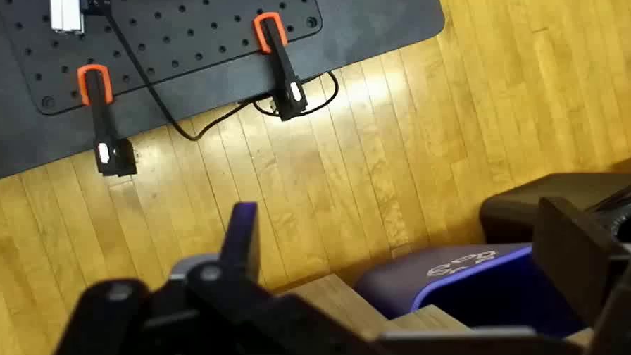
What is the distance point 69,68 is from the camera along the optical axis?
483 millimetres

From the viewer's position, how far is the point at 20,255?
115.8 cm

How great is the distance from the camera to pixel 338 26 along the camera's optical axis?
0.549m

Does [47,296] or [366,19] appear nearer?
[366,19]

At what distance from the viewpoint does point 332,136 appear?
1.322 m

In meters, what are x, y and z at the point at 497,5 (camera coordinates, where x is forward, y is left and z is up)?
(1.398, -0.489, 0.462)

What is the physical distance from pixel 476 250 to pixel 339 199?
0.415m

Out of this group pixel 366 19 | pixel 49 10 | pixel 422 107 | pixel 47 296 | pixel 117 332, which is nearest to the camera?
pixel 117 332

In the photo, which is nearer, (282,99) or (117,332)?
(117,332)

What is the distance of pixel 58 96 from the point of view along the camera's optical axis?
1.585 feet

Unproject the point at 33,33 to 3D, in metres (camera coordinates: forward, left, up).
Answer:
(0.474, 0.264, 0.135)

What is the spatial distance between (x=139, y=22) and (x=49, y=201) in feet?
2.709

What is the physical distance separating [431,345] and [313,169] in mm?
1218

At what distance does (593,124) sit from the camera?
1494 mm

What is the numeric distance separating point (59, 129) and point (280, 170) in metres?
0.823

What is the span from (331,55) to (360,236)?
2.819ft

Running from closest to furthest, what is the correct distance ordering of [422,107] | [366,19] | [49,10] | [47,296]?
1. [49,10]
2. [366,19]
3. [47,296]
4. [422,107]

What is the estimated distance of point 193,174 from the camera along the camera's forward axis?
124.5cm

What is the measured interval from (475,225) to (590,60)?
0.573 meters

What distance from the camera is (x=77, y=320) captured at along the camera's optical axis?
0.098 metres

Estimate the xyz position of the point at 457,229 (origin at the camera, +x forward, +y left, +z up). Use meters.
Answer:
(1.420, -0.385, -0.142)

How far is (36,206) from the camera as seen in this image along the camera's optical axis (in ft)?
3.808
